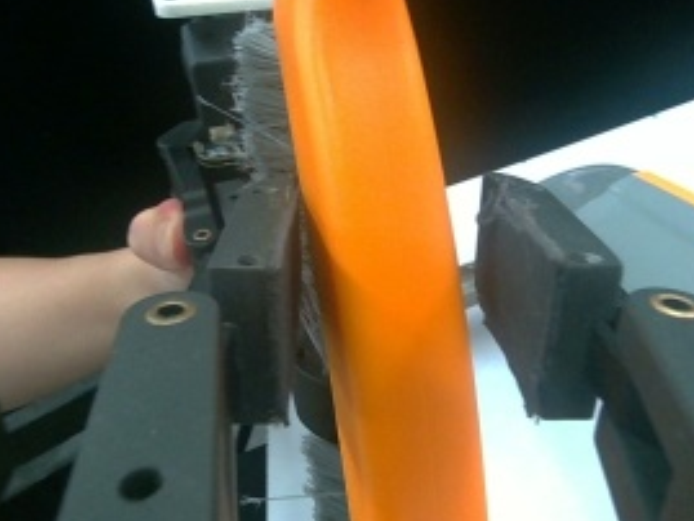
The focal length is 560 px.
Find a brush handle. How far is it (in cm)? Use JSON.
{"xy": [352, 73], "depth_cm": 8.8}
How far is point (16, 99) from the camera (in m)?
0.928
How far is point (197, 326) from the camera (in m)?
0.068
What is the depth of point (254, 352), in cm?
7.4
